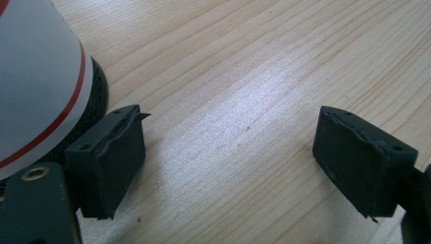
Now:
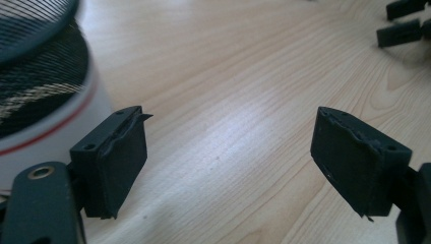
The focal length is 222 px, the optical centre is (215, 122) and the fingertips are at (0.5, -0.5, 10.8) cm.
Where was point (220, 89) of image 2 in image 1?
[249, 27]
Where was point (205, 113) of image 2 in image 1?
[229, 62]
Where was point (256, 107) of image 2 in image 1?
[305, 50]
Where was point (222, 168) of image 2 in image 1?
[255, 143]
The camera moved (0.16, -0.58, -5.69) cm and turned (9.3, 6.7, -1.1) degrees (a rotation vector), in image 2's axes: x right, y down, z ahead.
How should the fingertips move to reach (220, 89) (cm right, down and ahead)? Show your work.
In image 1: (249, 27)
Lens distortion: small
Corrected for the turn = (249, 27) rotated by (-9.3, -6.7, 1.1) degrees = (223, 68)
Shift in y = 68 - 89 = -21 px
Pixels from centre = 68 - 122 = -54 px
Depth = (focal length * move down - pixels from centre * move ahead) / shift = (222 * (-0.58) - (-54) * (-5.69)) / (-21) = (-128.76 - 307.26) / (-21) = -436.02 / (-21) = 20.8 cm
Right of the camera = (x - centre x) * depth / focal length = (220 - 215) * 20.8 / 222 = 0.5 cm
Down from the camera = (y - centre y) * depth / focal length = (89 - 122) * 20.8 / 222 = -3.1 cm
Offset = (right, down, depth) - fingertips = (0.5, -3.1, 20.8) - (0.5, -0.5, 10.8) = (0.0, -2.6, 10.0) cm
Would the fingertips close on that exact spot? no
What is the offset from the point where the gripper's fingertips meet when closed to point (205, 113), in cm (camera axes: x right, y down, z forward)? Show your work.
In image 1: (229, 62)
Lens distortion: small
Corrected for the turn = (229, 62) rotated by (-9.3, -6.7, 1.1) degrees = (204, 99)
Shift in y = 99 - 113 = -14 px
Pixels from centre = 99 - 122 = -23 px
Depth = (focal length * move down - pixels from centre * move ahead) / shift = (222 * (-0.58) - (-23) * (-5.69)) / (-14) = (-128.76 - 130.87) / (-14) = -259.63 / (-14) = 18.5 cm
Right of the camera = (x - centre x) * depth / focal length = (205 - 215) * 18.5 / 222 = -0.8 cm
Down from the camera = (y - centre y) * depth / focal length = (113 - 122) * 18.5 / 222 = -0.8 cm
Offset = (right, down, depth) - fingertips = (-0.8, -0.8, 18.5) - (0.5, -0.5, 10.8) = (-1.3, -0.3, 7.7) cm
Would the fingertips close on that exact spot? no
